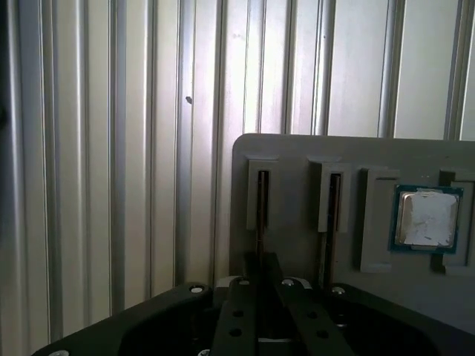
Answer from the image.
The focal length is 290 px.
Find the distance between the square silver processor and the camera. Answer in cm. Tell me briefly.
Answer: The estimated depth of the square silver processor from the camera is 15.5 centimeters.
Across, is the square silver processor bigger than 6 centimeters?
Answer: No
